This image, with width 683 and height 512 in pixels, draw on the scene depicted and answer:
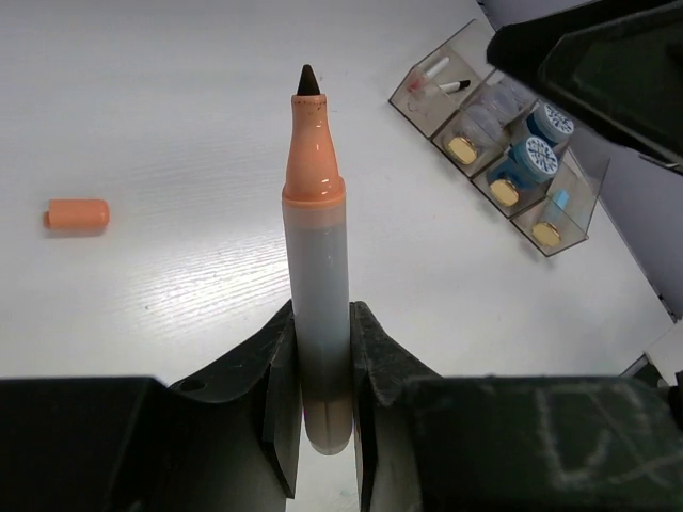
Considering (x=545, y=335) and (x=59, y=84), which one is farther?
(x=545, y=335)

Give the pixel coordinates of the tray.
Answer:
(425, 74)

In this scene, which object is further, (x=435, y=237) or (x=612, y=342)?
(x=612, y=342)

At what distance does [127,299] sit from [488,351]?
372 millimetres

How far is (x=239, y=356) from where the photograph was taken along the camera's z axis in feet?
0.30

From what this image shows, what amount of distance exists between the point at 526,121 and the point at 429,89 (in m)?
0.19

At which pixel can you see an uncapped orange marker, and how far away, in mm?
(316,245), 93 mm

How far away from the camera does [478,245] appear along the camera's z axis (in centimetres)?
53.5

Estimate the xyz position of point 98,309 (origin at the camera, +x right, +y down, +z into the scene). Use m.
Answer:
(-0.187, 0.036, 0.315)

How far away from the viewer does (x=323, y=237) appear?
0.304ft

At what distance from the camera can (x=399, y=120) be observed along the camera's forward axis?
0.56 m

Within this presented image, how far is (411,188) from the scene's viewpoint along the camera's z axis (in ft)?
1.71

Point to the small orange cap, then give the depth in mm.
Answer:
(77,212), 318 mm

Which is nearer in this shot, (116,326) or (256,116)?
(116,326)

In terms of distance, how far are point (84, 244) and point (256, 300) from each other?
0.471 feet

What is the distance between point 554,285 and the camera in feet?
1.88

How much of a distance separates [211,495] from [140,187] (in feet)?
1.22

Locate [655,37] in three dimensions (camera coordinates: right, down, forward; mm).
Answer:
(91, -66, 122)

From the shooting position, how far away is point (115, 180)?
1.177 ft

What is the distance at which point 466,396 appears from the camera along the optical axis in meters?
0.03
